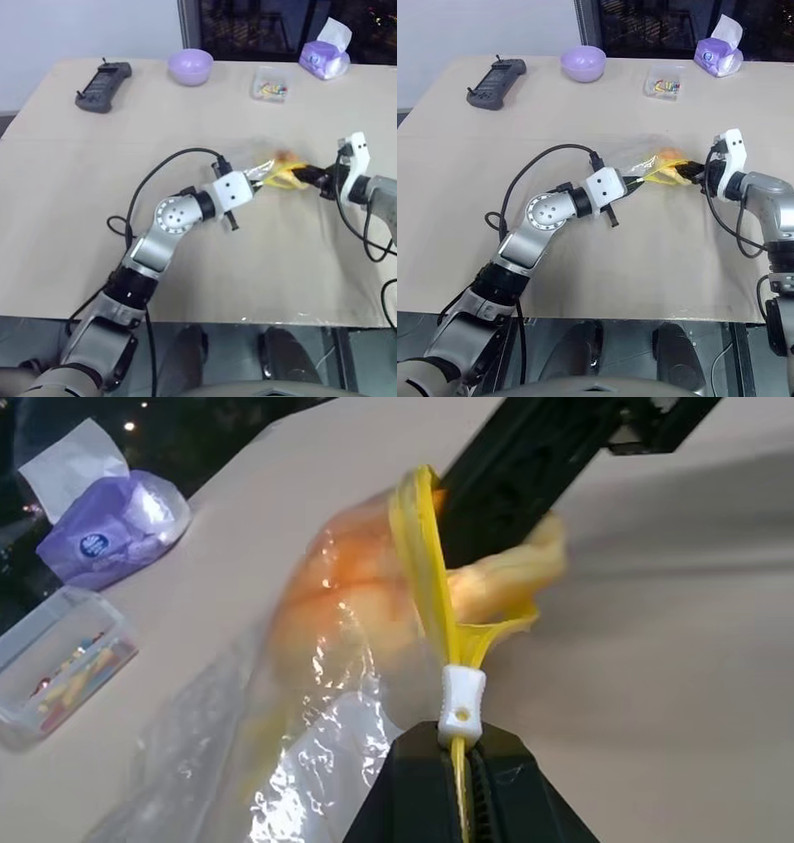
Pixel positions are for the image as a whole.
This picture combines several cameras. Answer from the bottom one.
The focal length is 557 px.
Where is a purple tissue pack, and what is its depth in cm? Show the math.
Pixel: (104, 533)
Endpoints: (61, 579), (167, 481)
Apparent size = sqrt((167 - 61)**2 + (579 - 481)**2) = 144 px
Real size ~ 13.5 cm
Distance from the camera = focal length * real size / apparent size = 557 * 13.5 / 144 = 52.2 cm
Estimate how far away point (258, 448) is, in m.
0.646
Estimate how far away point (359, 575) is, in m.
0.147
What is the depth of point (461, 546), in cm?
14.7
